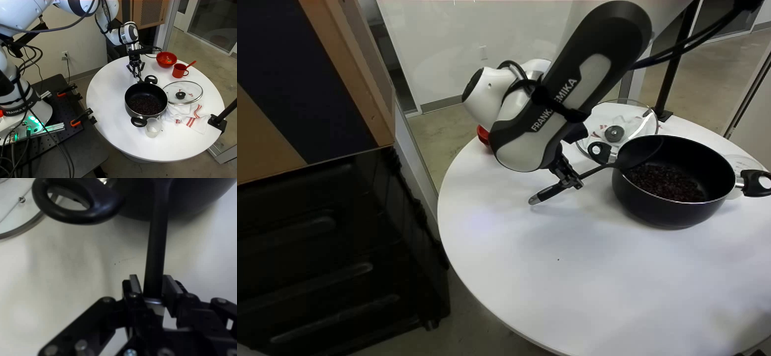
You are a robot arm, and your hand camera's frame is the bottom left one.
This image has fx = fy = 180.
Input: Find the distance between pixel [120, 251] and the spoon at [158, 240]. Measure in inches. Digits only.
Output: 4.1
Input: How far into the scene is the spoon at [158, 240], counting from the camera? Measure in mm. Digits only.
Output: 156
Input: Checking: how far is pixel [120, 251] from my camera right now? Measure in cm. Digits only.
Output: 25.5
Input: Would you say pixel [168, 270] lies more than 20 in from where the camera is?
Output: No.
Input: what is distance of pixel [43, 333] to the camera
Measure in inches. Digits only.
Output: 8.9
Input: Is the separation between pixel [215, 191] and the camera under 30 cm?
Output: Yes.
